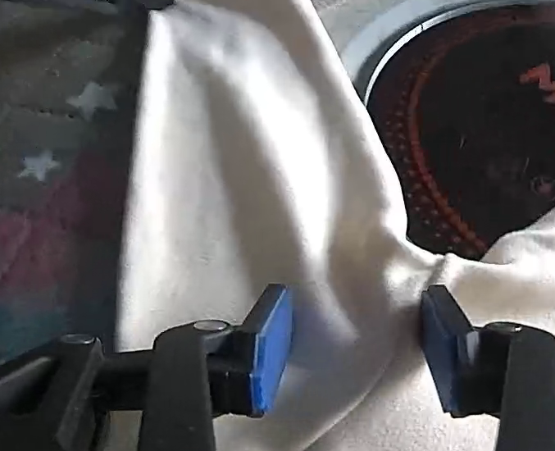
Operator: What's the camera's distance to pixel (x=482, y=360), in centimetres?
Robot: Measured from the camera, pixel (x=482, y=360) is 9.5 cm away.
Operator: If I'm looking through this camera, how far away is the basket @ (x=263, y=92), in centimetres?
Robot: I can't see the basket here.
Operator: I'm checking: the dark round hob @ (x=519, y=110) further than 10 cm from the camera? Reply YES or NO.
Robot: YES.
